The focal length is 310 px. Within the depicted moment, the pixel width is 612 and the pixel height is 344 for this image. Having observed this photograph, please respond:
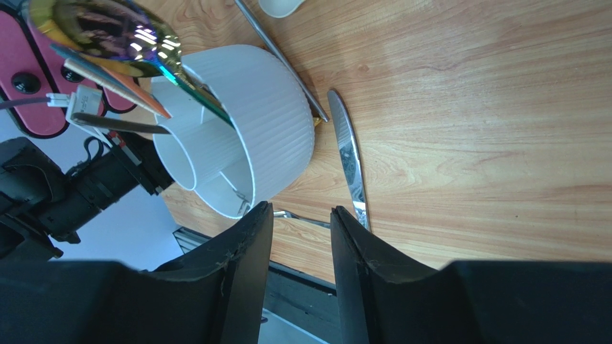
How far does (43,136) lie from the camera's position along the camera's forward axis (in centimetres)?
48.0

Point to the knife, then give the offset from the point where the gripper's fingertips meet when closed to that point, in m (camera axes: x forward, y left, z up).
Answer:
[350, 161], offset (0.136, -0.045, 0.026)

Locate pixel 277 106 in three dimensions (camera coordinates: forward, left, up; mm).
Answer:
(245, 20, 51)

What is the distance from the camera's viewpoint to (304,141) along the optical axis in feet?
0.891

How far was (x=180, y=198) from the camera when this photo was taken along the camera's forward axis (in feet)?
2.289

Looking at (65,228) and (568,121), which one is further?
(65,228)

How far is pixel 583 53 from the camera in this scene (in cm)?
15.1

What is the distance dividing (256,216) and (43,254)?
360 millimetres

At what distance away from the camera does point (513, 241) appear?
21.8 centimetres

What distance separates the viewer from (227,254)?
83 millimetres

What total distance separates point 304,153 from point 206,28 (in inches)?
7.69

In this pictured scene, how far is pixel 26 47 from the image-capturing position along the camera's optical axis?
1.361 ft

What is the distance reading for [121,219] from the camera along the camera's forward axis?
76.9cm

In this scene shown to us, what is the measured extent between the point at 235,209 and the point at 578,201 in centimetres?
25.6

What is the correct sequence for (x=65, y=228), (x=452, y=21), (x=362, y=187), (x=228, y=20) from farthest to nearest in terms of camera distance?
(x=65, y=228) → (x=228, y=20) → (x=362, y=187) → (x=452, y=21)

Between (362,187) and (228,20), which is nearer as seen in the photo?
(362,187)

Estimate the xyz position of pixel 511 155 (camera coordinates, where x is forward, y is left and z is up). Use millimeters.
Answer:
(194, -133, 10)

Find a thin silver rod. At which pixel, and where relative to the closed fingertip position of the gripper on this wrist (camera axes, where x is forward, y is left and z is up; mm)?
(279, 54), offset (133, 20, 124)

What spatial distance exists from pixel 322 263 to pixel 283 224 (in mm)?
75

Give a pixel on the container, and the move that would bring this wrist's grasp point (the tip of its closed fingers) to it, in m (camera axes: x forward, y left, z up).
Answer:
[258, 122], offset (0.082, 0.032, 0.053)
